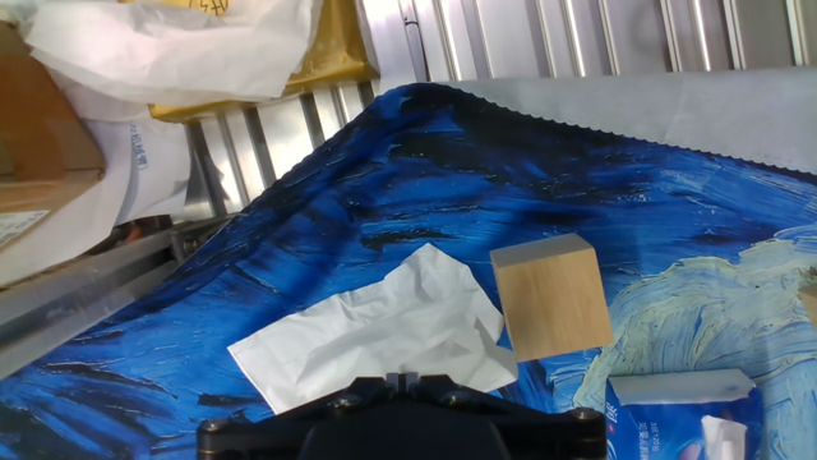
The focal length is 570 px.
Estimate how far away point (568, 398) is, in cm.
41.1
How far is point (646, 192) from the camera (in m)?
0.389
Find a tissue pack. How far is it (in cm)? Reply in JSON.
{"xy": [684, 415], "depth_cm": 36.5}
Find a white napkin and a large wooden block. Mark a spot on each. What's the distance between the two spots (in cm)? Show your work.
White napkin: pixel (418, 323), depth ≈ 39.6 cm
Large wooden block: pixel (545, 268), depth ≈ 34.2 cm
Difference in the image plane ≈ 8.6 cm
Depth difference = 39.6 − 34.2 = 5.4 cm
Distance = √(difference in the image plane² + depth difference²) = √(8.6² + 5.4²) = 10.2 cm
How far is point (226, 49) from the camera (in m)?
0.289
